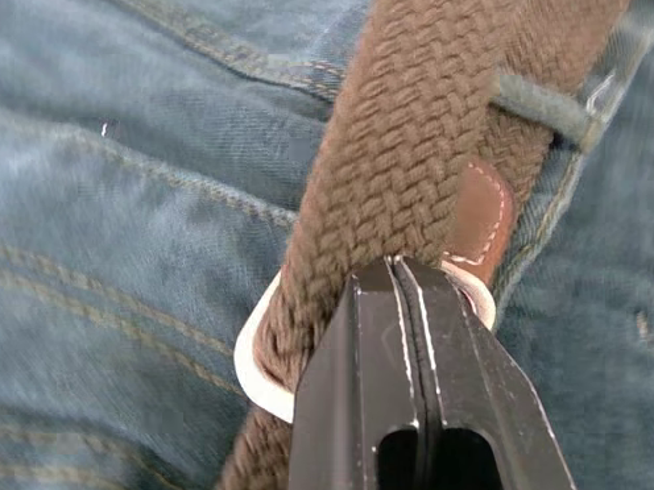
What's the 3D distance the buckle at (248, 365) to the surface at (248, 326)? Answer in mm. Tell me briefly.
Around 10 mm.

Tell me the distance between the surface at (539, 207) and the surface at (491, 389). Answer in mm. Tell me briefly.
approx 75 mm

Measure the surface at (375, 299) to the surface at (244, 304), straight line. Answer in mm. Tell me briefly.
Estimated: 43 mm.

What depth would a depth sensor at the camera report for the buckle at (248, 365)? Answer in mm. Tell me briefly.
About 92 mm from the camera.

